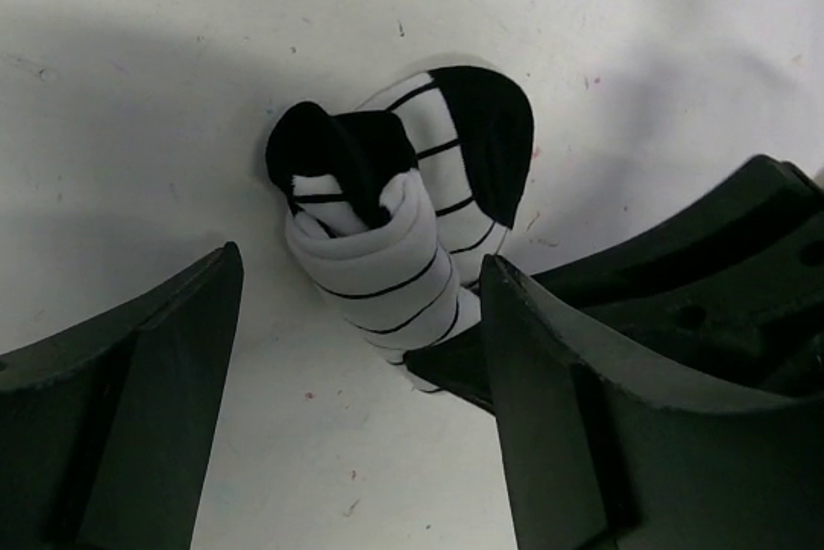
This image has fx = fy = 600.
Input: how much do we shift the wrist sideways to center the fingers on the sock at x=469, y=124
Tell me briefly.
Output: Looks like 31 mm right.
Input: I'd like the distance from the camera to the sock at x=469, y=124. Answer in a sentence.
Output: It's 183 mm away.
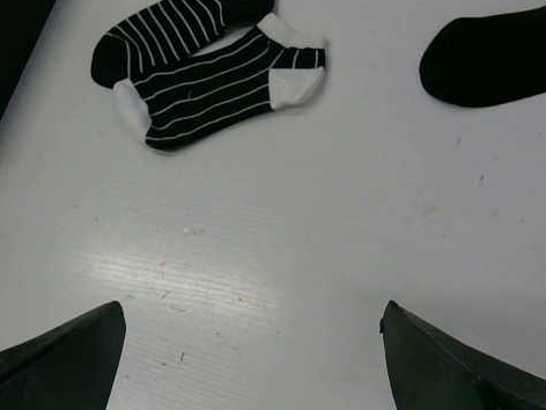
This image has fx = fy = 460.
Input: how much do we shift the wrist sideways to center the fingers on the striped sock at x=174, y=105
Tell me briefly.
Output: Looks like 81 mm left.
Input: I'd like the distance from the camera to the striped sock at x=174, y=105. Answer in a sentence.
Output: It's 406 mm away.
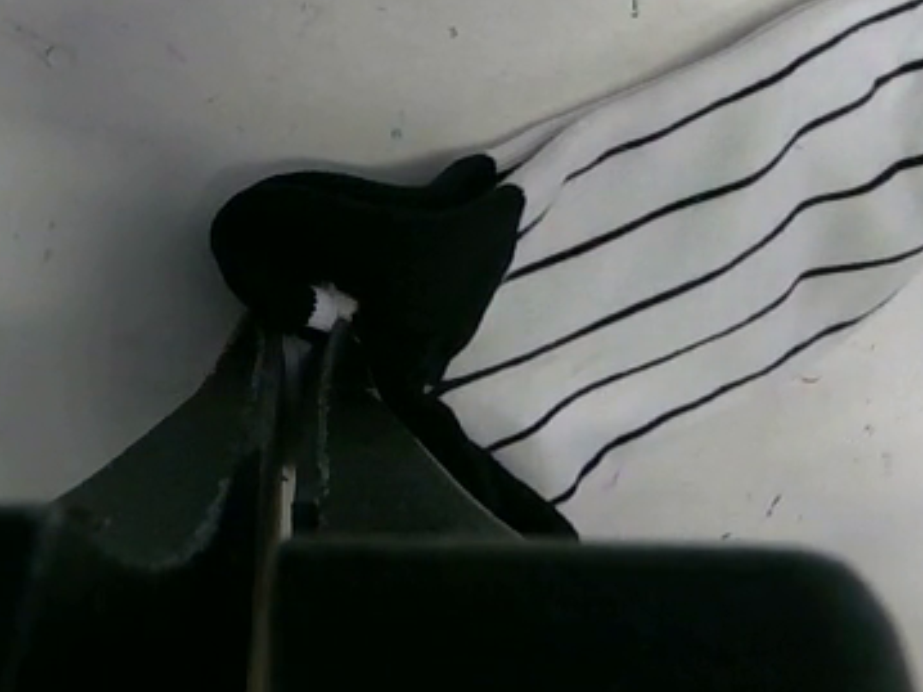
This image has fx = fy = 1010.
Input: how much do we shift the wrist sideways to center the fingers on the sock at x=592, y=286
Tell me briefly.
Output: Looks like 51 mm right.
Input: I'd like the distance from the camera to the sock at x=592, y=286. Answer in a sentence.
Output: It's 184 mm away.
